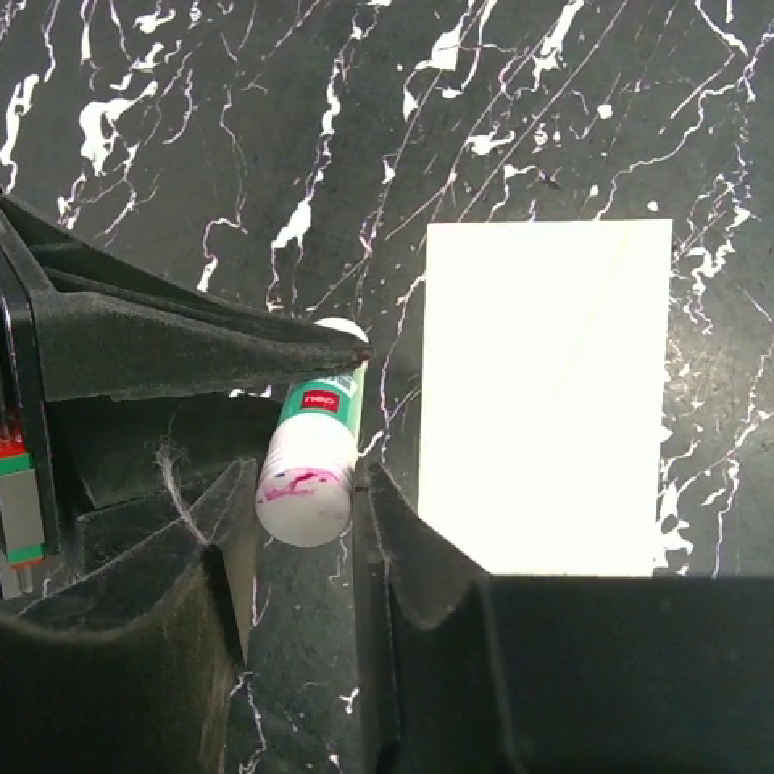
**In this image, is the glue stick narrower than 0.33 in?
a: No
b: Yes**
a: No

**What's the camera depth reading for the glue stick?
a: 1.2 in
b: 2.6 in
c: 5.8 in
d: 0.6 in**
c: 5.8 in

